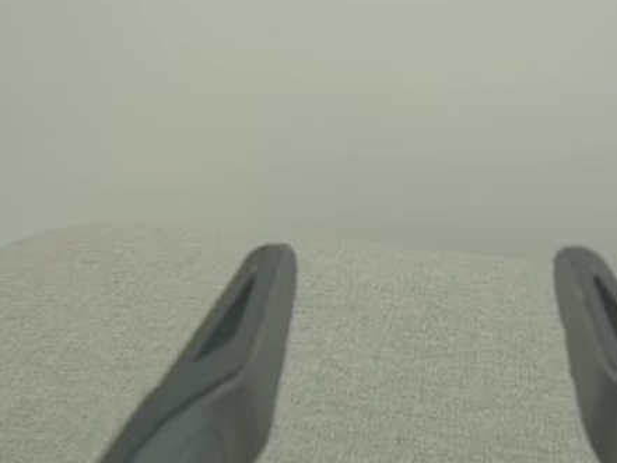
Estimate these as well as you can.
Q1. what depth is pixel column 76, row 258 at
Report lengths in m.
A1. 0.456 m

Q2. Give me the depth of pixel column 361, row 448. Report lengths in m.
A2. 0.277 m

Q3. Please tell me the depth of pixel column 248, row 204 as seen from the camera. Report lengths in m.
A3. 0.805 m

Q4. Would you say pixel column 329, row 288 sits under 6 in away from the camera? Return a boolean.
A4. false

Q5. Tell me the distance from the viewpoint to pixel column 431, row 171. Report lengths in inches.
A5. 28.2 in

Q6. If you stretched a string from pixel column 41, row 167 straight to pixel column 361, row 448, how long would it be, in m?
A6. 0.701 m

